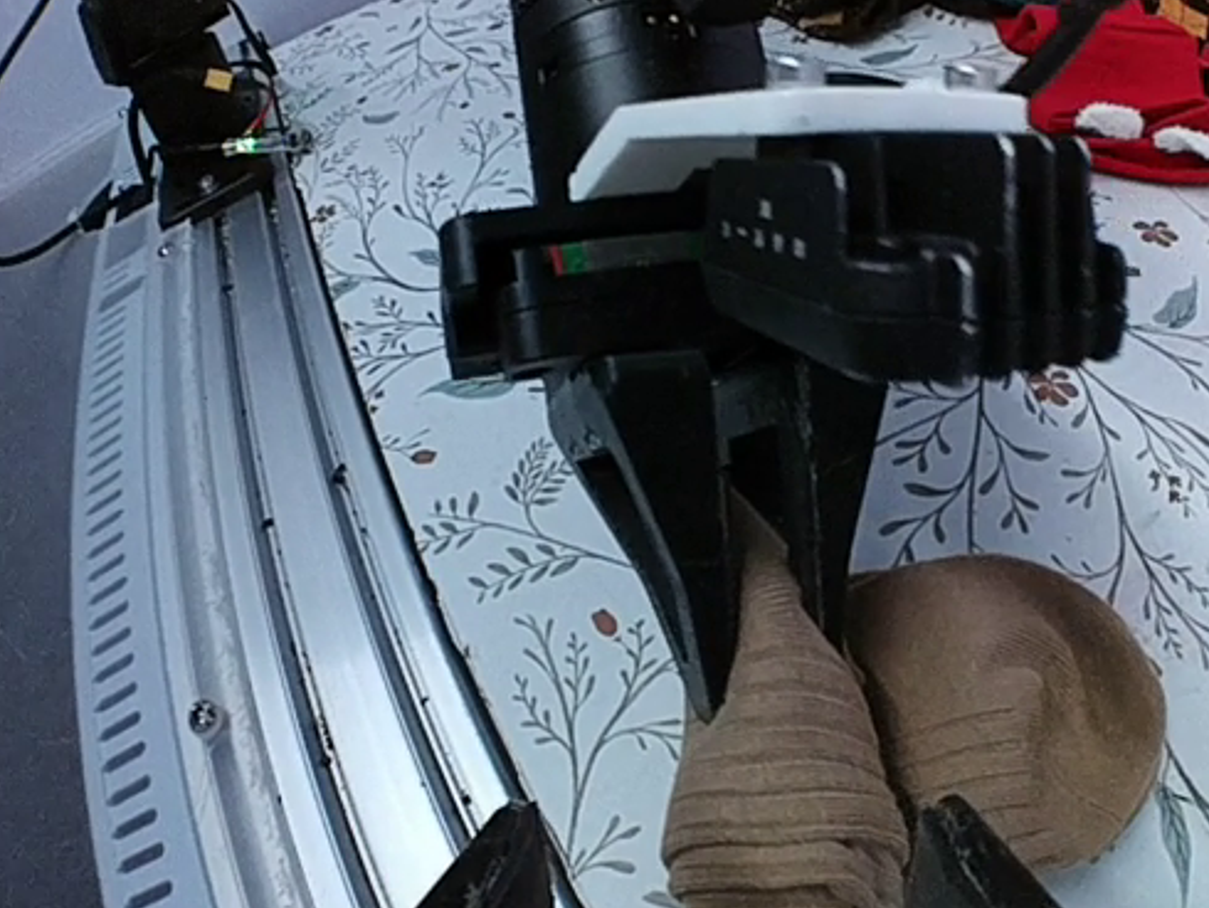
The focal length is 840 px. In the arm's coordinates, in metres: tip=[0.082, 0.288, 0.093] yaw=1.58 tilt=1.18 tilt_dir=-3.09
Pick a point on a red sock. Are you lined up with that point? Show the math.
Red sock: at (1151, 144)
Going straight down, the gripper lands at: (764, 894)
Offset right in the image ≈ 0.163 m
Offset up in the image ≈ 0.244 m
Image right, in the arm's axes = (cos(yaw), sin(yaw)) = (cos(1.58), sin(1.58)) = (-0.009, 1.000)
Image up, in the arm's axes = (-sin(yaw), cos(yaw)) = (-1.000, -0.009)
Move = offset right · image right + offset up · image up = 0.163 · (-0.009, 1.000) + 0.244 · (-1.000, -0.009) = (-0.245, 0.161) m
Target = tip + move = (0.082, 0.288) + (-0.245, 0.161) = (-0.163, 0.449) m
Distance to move = √((-0.245)² + 0.161²) = 0.293 m
Lined up (within 0.02 m)? 0.293 ≥ 0.02, so no
